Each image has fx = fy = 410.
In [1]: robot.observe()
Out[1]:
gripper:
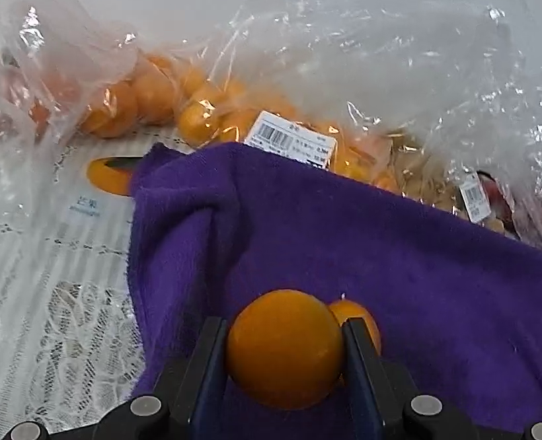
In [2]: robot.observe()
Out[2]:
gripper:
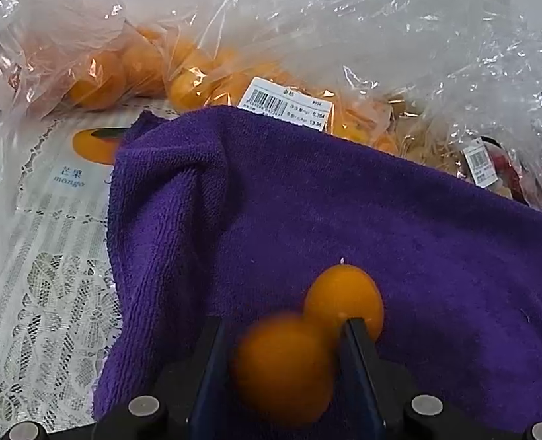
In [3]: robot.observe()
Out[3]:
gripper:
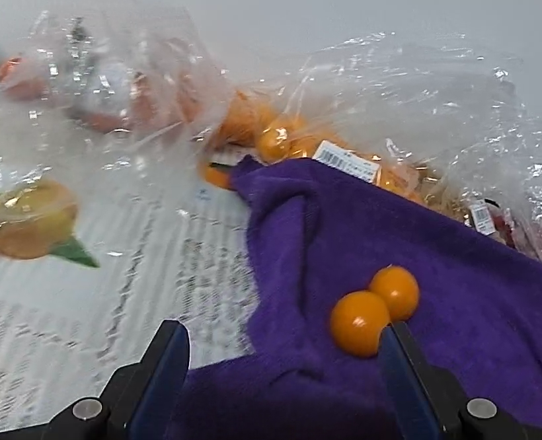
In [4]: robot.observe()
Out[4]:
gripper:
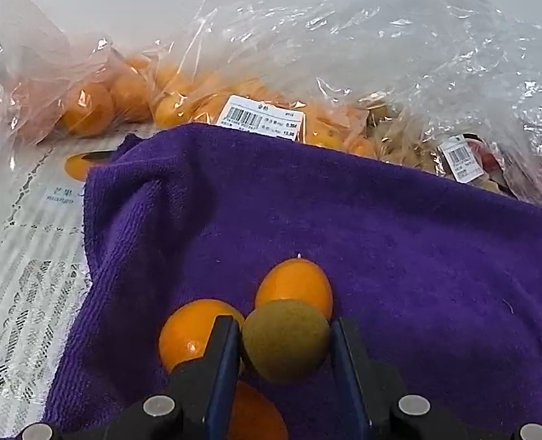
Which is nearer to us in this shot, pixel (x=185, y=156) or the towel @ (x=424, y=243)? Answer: pixel (x=185, y=156)
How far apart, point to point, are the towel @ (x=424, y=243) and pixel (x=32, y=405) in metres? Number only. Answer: 0.227
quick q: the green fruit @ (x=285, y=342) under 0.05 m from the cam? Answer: No
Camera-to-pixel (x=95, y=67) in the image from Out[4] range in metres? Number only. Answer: 0.255
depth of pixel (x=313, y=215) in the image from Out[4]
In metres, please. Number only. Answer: 0.238
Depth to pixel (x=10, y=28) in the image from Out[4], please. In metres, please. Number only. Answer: 0.193
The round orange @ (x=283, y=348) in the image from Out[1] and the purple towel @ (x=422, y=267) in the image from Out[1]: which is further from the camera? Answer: purple towel
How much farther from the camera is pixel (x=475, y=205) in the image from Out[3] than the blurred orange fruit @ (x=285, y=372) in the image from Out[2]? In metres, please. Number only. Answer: 0.261
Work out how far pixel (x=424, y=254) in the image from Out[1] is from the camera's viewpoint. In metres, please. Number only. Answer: 0.254
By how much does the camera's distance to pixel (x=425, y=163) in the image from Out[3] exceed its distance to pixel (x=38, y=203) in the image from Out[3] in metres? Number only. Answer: 0.192
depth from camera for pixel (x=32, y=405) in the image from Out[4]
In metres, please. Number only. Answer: 0.123
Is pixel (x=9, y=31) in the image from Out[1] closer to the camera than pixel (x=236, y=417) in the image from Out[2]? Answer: No
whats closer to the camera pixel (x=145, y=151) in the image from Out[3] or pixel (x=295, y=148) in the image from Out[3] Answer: pixel (x=145, y=151) in the image from Out[3]
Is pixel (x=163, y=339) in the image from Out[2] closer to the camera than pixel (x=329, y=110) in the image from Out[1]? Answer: Yes
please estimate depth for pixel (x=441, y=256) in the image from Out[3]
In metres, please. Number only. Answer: 0.328
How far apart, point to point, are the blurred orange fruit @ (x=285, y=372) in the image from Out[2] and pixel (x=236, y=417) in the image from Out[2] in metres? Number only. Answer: 0.032
